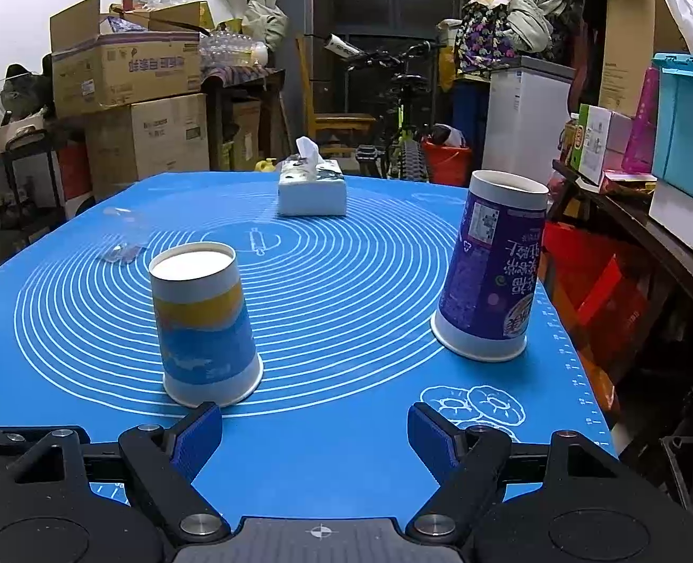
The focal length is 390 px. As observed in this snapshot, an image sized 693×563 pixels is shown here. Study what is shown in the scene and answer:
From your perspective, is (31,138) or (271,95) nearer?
(31,138)

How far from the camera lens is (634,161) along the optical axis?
0.72 metres

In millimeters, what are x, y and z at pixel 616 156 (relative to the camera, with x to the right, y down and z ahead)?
(682, -330, 798)

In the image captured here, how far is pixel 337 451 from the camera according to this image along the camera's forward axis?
199mm

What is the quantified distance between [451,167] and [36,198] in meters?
1.94

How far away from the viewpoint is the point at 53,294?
327 mm

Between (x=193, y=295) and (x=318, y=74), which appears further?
(x=318, y=74)

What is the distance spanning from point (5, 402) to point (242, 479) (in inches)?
7.63

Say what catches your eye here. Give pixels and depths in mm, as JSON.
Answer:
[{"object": "mat", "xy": [322, 299], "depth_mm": 336}]

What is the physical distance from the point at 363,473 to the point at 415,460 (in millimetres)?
30

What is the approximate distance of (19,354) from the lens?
0.24 metres

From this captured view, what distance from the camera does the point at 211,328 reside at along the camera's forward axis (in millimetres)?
203

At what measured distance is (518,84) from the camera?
4.174 feet

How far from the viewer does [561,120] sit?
1.23 m

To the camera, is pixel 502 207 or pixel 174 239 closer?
pixel 502 207

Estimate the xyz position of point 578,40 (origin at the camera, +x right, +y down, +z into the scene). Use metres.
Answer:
(1.215, -1.274, 1.517)

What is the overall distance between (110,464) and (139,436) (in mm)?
10

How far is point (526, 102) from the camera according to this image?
49.57 inches
